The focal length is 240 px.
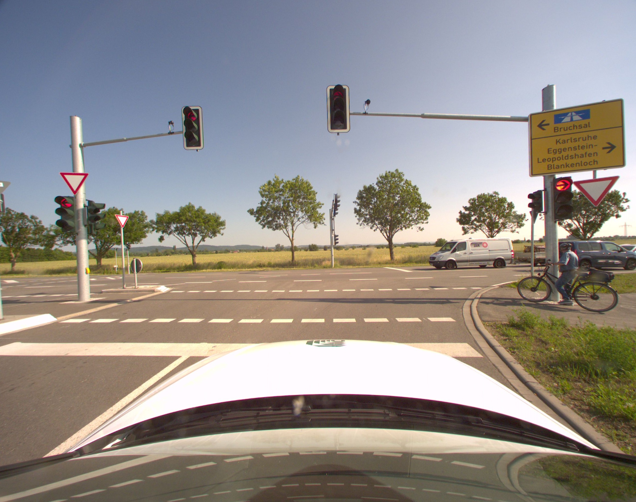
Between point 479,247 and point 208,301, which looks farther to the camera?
point 479,247

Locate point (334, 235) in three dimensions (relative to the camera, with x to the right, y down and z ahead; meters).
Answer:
(1.30, -1.43, 25.07)

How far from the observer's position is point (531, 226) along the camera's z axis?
29.7 ft

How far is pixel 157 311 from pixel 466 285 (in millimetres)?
10642

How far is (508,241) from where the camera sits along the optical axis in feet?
58.3

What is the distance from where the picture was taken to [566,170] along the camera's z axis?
6522mm

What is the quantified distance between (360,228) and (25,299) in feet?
101

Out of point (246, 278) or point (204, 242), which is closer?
point (246, 278)

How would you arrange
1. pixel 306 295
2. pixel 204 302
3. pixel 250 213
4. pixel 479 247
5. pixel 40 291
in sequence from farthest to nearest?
pixel 250 213 → pixel 479 247 → pixel 40 291 → pixel 306 295 → pixel 204 302

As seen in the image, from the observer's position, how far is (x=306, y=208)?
30.9m

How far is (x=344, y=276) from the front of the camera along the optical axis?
14.8m

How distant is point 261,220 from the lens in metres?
32.5

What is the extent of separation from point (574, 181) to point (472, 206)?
1227 inches

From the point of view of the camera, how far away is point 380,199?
96.7 feet

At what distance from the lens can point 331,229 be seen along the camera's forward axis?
25106 millimetres

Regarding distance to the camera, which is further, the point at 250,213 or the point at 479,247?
the point at 250,213

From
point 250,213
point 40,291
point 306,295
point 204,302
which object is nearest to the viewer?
point 204,302

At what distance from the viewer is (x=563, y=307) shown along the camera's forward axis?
243 inches

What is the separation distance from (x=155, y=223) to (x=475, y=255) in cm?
3588

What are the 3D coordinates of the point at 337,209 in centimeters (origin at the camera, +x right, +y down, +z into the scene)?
(117, -317, 1913)

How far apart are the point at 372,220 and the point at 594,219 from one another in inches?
1176

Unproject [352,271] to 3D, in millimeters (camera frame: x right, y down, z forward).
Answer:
(2337, 1679, 18252)

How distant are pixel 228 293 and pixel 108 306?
3.38m
